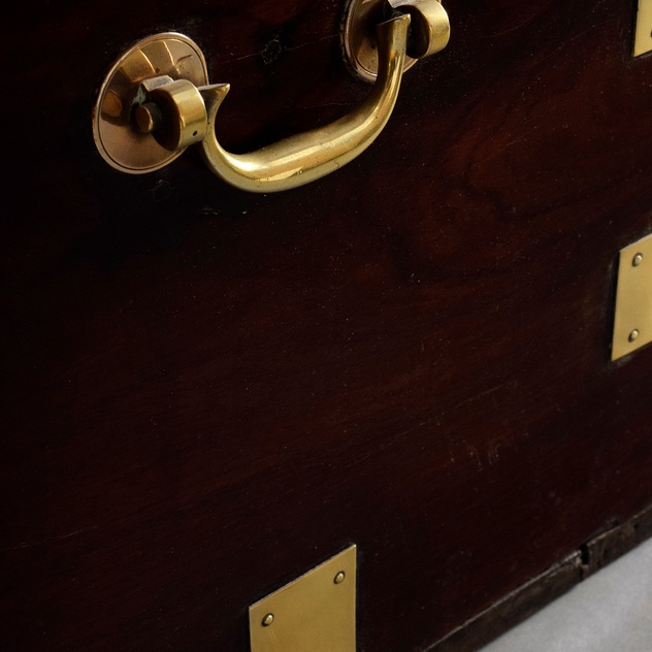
The camera is separated from the brass swing handle by 83.5 centimeters.
The distance between the lens and the point at (x=13, y=483) is 82.5 centimeters.
The camera's distance to the point at (x=162, y=522) comes out to 88.3 centimeters.
The camera is separated from the point at (x=325, y=107) by 86.4 centimeters.
In camera coordinates, the point at (x=219, y=225) has a depth of 84.8 centimeters.
A string stretched from the point at (x=162, y=522) to the brass swing handle at (x=314, y=147) would measure 15.7 centimeters.
